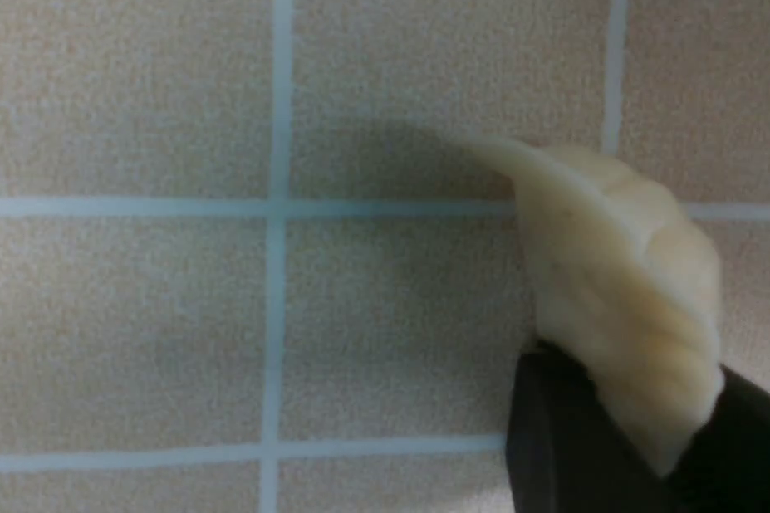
What's the grasp width for the dumpling?
A: 2.8 centimeters
B: 1.7 centimeters
A
Can u tell how long the dumpling is
A: 2.3 centimeters
B: 4.6 centimeters
B
Find the distance between the dumpling and the camera.
A: 32.8 centimeters
B: 18.5 centimeters
C: 10.5 centimeters
C
